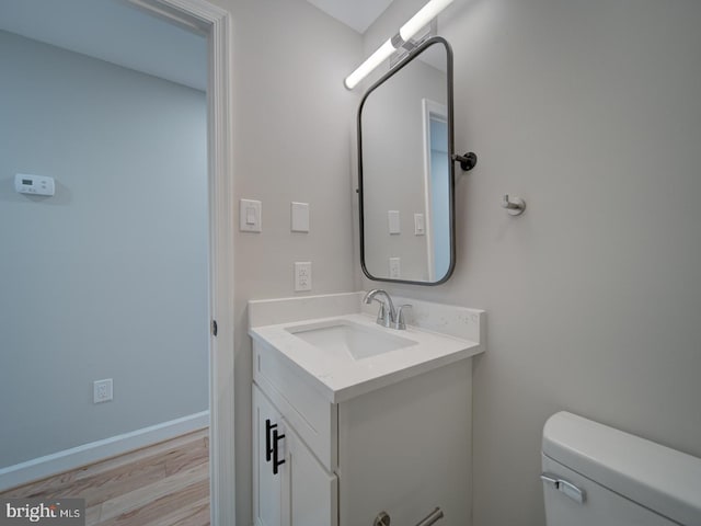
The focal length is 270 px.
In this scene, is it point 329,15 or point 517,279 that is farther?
point 329,15

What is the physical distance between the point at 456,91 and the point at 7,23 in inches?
82.7

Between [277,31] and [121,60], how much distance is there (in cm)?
114

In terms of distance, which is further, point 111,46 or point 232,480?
point 111,46

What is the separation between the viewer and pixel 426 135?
3.22ft

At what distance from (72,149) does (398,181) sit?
1769 millimetres

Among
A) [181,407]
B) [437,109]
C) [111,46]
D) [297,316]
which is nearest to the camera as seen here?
[437,109]

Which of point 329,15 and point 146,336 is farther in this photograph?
point 146,336

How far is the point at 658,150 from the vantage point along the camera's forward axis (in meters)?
0.54

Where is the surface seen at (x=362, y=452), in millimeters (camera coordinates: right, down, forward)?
(25, 415, 601)

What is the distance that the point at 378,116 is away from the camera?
46.9 inches

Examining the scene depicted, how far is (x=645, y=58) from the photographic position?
22.0 inches

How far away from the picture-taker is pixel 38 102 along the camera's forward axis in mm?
1415

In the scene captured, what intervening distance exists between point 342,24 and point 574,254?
138 cm

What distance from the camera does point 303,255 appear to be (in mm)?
1183

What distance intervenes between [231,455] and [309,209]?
99 centimetres

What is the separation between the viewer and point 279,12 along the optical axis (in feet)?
3.67

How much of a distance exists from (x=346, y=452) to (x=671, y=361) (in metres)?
0.67

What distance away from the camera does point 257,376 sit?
100 cm

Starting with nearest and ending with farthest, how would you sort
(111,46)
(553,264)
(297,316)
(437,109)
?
1. (553,264)
2. (437,109)
3. (297,316)
4. (111,46)

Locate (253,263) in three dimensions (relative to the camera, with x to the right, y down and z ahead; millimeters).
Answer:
(-377, 2, 1064)

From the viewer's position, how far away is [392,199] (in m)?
1.15

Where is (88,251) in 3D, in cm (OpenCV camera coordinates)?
(-147, -6, 154)
